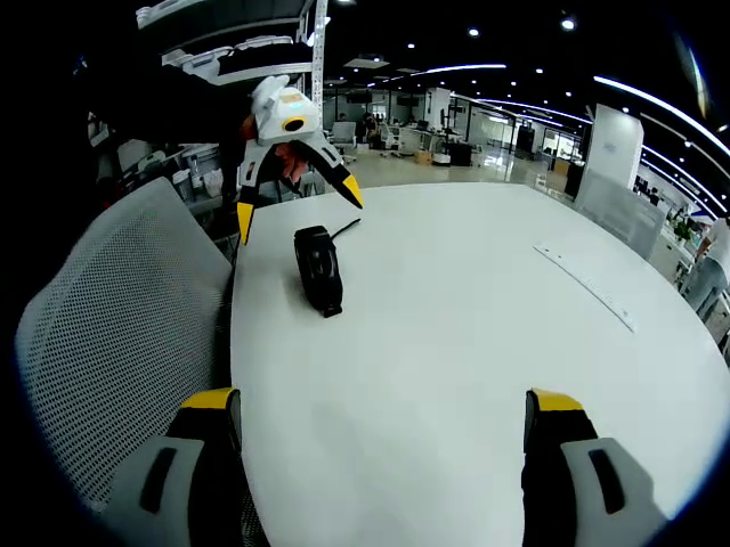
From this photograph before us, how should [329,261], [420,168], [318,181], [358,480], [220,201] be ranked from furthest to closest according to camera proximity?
1. [420,168]
2. [318,181]
3. [220,201]
4. [329,261]
5. [358,480]

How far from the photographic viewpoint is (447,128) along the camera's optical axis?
414.1 cm

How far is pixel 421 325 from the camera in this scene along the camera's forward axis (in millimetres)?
284

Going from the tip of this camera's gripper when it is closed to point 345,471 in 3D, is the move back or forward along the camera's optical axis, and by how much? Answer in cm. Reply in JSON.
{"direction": "forward", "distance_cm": 2.7}

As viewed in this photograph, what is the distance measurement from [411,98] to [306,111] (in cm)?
648.6

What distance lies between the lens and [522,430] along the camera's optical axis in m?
0.170

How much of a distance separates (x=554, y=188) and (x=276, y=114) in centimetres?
509.0

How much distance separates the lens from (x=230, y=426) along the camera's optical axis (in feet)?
0.227

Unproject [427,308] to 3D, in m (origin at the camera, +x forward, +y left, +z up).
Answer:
(0.306, -0.069, -0.035)

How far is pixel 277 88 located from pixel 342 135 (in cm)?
487.9

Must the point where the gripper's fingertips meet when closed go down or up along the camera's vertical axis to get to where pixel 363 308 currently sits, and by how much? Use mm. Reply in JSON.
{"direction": "up", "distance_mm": 27}

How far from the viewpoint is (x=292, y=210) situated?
22.11 inches

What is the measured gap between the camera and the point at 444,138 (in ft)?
13.162

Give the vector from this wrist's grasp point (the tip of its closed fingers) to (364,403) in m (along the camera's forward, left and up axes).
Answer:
(0.079, 0.013, -0.052)

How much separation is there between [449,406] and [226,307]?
0.325 m

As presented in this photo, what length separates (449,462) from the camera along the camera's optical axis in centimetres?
15.7

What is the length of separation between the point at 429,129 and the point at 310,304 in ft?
17.929

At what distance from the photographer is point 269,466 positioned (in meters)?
0.148

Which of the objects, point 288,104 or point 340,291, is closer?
point 288,104

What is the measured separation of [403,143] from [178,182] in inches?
184.56

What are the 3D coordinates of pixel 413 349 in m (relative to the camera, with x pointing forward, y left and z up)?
(0.256, -0.043, -0.075)

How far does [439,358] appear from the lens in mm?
246

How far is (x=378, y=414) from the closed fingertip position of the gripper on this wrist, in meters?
0.093

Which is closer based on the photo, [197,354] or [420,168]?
[197,354]

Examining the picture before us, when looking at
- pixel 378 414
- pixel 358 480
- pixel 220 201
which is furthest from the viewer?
pixel 220 201

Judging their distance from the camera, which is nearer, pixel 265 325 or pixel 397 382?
pixel 397 382

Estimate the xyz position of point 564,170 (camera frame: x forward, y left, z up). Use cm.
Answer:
(348.9, -396.5, 231.2)
